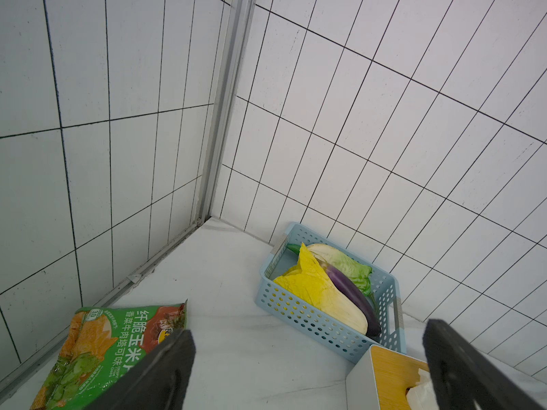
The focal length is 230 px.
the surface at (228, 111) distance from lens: 0.52 m.
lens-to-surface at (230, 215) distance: 0.64 m.
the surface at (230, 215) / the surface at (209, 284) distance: 0.21 m.
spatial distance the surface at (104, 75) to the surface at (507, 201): 0.70 m.
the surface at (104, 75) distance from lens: 0.28 m.
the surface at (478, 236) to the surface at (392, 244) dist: 0.18 m.
